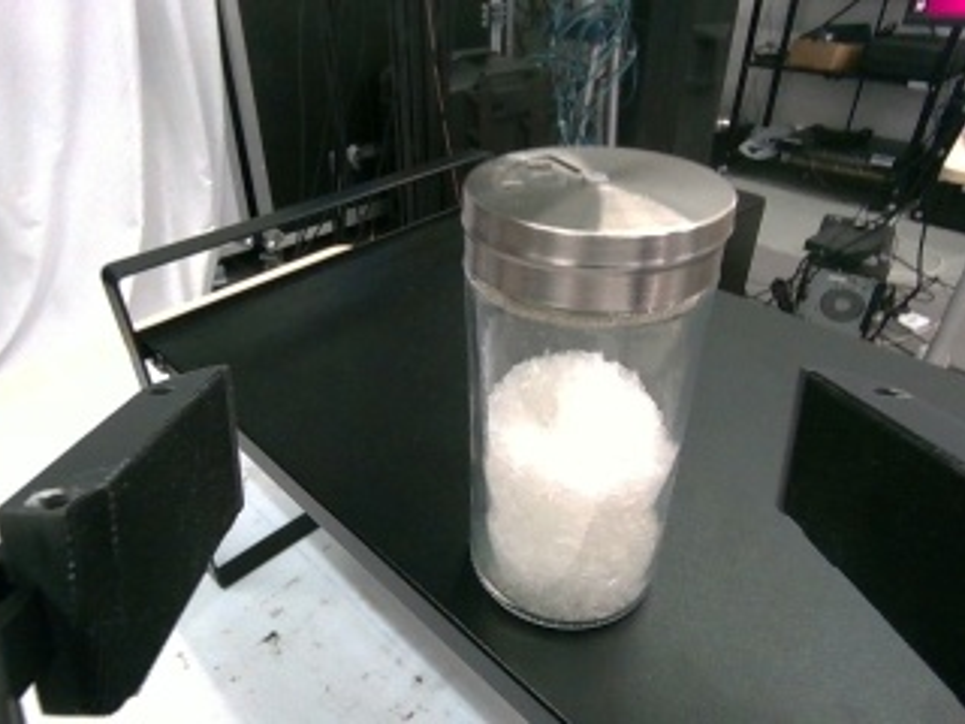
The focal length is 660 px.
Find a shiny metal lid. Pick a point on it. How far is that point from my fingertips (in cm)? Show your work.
Where the fingertips would meet: at (500, 399), depth ≈ 11.2 cm
Shiny metal lid: at (598, 224), depth ≈ 10.4 cm
Ahead = object depth - fingertip depth = 10.4 - 11.2 = -0.8 cm
Right of the fingertips ≈ 1.5 cm
Down from the fingertips ≈ -2.8 cm
Total distance = √(ahead² + right² + down²) = √((-0.8)² + 1.5² + (-2.8)²) = 3.3 cm
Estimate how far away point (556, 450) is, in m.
0.126
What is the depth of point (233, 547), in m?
0.366
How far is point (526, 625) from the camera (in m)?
0.157
